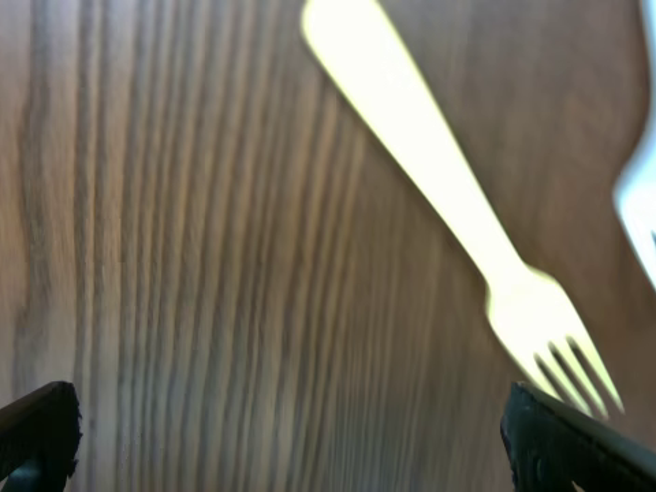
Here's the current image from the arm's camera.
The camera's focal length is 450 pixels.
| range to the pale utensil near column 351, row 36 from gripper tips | 4.2 inches |
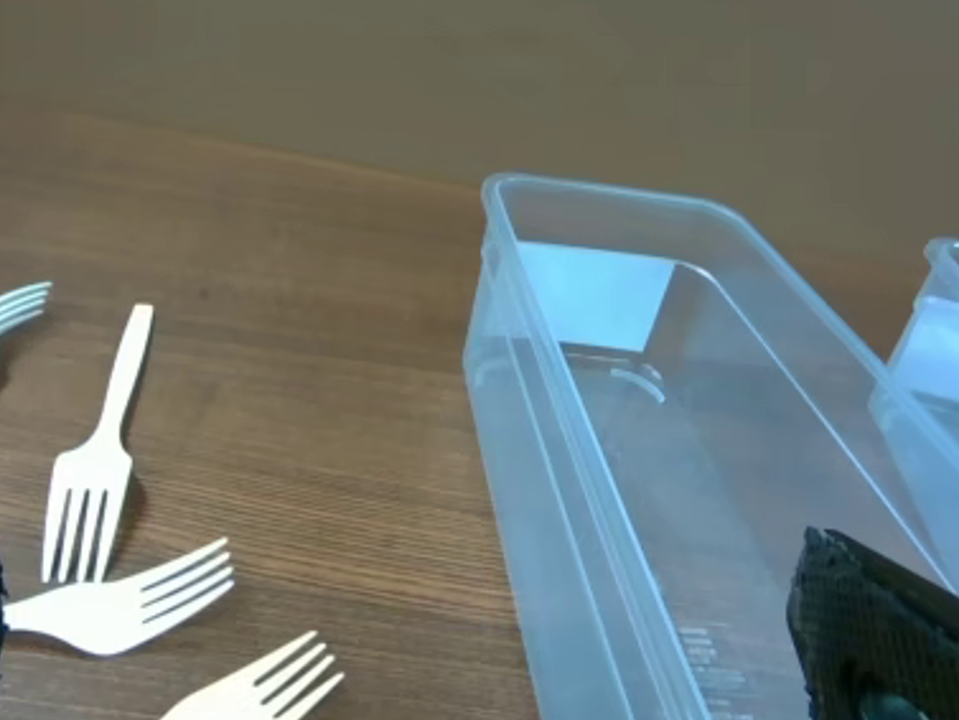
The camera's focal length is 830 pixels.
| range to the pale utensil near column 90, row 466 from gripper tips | 10.0 inches |
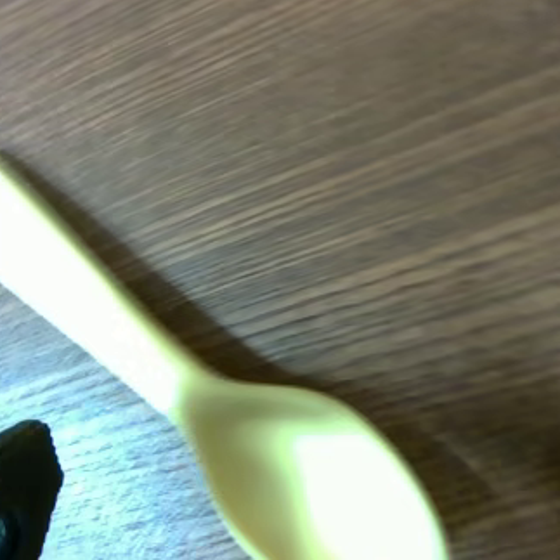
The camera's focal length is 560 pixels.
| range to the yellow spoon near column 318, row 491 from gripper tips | 0.8 inches |
